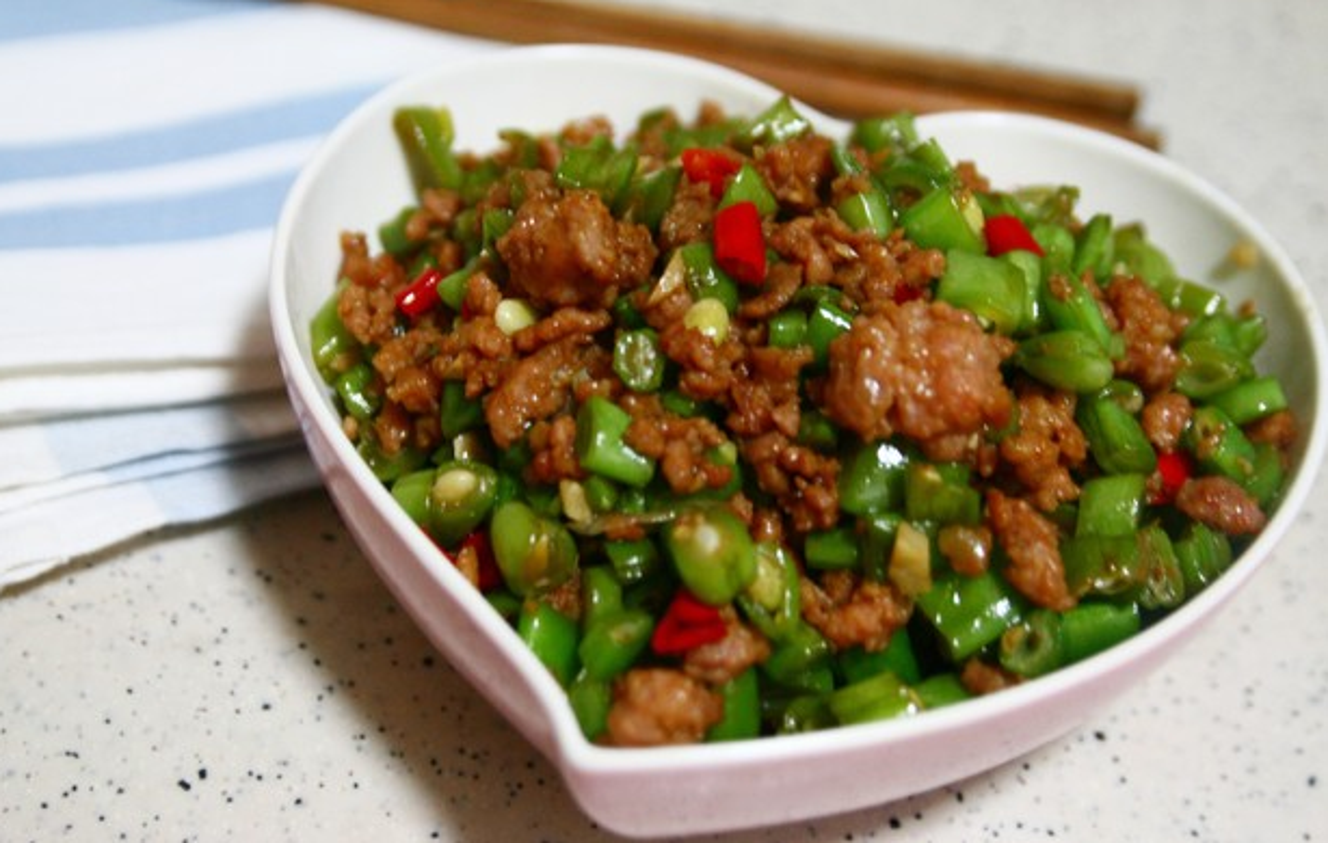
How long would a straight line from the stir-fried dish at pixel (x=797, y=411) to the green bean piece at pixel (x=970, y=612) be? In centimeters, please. 4 centimeters
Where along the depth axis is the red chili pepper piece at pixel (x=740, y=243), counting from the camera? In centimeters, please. 33 centimeters
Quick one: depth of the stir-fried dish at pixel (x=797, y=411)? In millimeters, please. 320 millimeters
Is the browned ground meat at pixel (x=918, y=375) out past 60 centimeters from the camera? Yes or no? no
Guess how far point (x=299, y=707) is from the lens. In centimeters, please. 35 centimeters
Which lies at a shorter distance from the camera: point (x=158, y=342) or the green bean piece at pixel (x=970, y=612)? the green bean piece at pixel (x=970, y=612)
